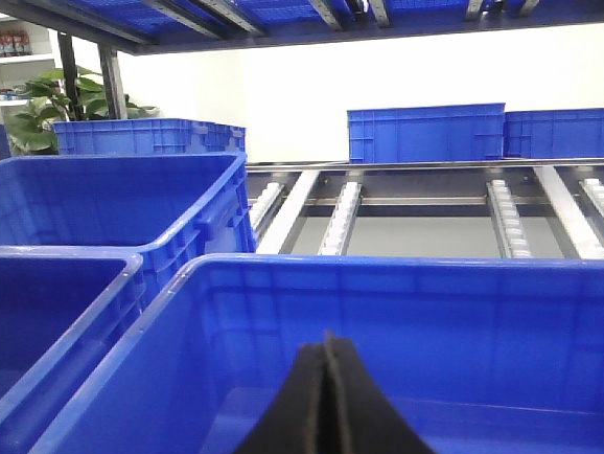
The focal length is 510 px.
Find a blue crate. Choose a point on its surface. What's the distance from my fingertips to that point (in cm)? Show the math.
Where the fingertips would meet: at (328, 380), depth: about 11.7 cm
Blue crate: at (463, 131), depth: about 143.9 cm
Ahead = object depth - fingertip depth = 143.9 - 11.7 = 132.2 cm
Right of the fingertips: about 41.0 cm
Down from the fingertips: about -33.2 cm
Distance = sqrt(ahead^2 + right^2 + down^2) = sqrt(132.2^2 + 41.0^2 + (-33.2)^2) = 142.3 cm
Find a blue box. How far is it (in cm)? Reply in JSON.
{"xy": [60, 308], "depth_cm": 55.5}
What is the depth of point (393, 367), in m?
0.505
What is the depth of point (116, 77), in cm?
213.8
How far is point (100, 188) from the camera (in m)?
0.864
